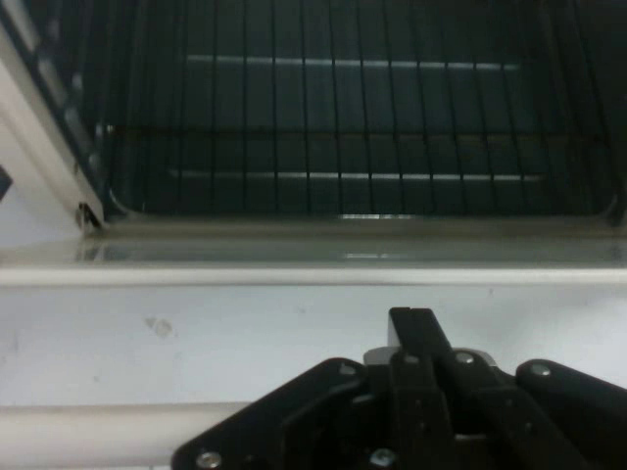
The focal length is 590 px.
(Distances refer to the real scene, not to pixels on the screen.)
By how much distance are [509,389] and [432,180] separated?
1.226ft

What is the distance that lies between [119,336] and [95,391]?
0.040 m

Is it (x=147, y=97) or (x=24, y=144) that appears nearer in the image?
(x=24, y=144)

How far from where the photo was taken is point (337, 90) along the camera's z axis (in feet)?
1.650

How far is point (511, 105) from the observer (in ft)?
1.671

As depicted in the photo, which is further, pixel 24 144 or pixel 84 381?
pixel 84 381

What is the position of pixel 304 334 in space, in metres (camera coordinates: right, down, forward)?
(-0.007, 0.075, 0.439)

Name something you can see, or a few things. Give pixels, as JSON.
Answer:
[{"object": "pale handle bar", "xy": [99, 436]}, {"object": "wire rack", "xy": [343, 128]}]

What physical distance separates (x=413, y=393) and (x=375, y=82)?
0.425 meters

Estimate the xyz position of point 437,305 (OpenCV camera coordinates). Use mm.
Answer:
(94, 54, 454)

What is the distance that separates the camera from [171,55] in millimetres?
501

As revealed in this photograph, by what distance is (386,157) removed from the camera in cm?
48.3

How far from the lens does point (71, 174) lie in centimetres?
32.8

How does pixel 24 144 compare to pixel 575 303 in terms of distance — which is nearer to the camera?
pixel 24 144

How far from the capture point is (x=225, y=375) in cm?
42.3

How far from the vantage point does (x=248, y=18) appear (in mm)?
523

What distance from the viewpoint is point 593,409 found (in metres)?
0.122

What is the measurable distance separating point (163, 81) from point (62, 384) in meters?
0.248
